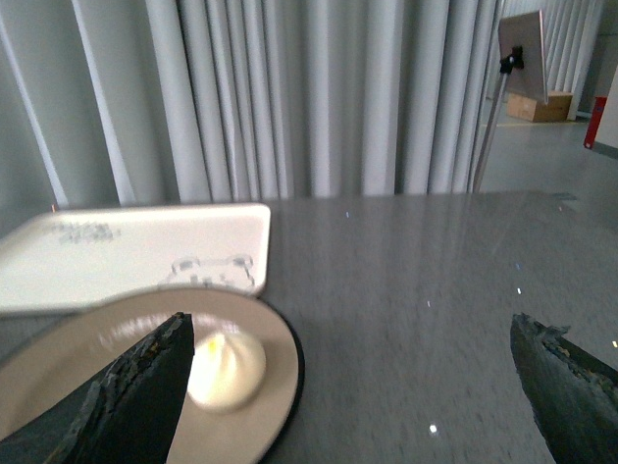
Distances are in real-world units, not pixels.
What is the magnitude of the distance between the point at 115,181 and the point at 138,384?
0.756 m

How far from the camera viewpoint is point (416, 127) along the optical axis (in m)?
0.682

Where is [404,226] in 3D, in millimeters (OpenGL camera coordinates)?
(161, 10, -659)

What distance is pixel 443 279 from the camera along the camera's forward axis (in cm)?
50.4

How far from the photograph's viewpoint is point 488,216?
67.8 cm

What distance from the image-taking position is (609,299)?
442 mm

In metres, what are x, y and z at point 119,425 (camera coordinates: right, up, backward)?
(-0.033, -0.034, -0.068)

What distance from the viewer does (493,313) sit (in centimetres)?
43.1

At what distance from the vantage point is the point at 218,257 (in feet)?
1.913

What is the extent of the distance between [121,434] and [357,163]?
692 millimetres

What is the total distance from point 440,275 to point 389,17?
0.400m

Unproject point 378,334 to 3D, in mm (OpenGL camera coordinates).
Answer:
(73, -108, -411)

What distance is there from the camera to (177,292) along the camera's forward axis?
394mm

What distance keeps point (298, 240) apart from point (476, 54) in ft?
1.374

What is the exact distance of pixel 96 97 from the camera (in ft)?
2.087

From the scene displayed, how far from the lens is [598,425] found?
7.1 centimetres

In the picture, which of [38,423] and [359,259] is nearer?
[38,423]

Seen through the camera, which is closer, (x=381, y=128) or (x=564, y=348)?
(x=564, y=348)

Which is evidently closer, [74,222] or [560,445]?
[560,445]

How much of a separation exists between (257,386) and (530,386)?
0.223 m

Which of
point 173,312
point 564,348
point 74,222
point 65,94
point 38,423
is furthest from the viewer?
point 74,222

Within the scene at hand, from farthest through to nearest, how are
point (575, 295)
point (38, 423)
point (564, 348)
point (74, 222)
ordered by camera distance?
point (74, 222) → point (575, 295) → point (564, 348) → point (38, 423)

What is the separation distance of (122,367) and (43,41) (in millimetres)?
740
